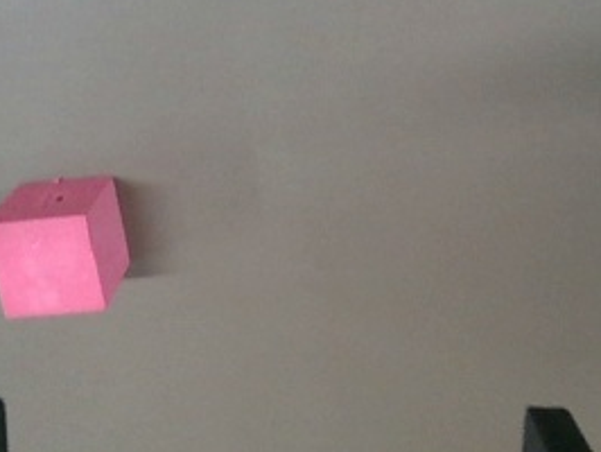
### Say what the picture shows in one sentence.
The picture shows a single pink cube on a plain grey surface, with dark gripper tips just visible at the bottom edges.

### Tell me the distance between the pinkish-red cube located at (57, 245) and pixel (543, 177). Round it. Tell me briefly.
The distance from the pinkish-red cube located at (57, 245) to pixel (543, 177) is 29 cm.

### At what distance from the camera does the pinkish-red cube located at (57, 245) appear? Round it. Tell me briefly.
The pinkish-red cube located at (57, 245) is at a depth of 49 cm.

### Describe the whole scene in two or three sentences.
A bright pink cube sits at the left side of a plain grey surface, casting a soft shadow to its right. The dark tips of what look like gripper fingers show at the bottom left and bottom right. The rest of the surface is empty.

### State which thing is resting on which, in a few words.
A pink cube on a grey surface.

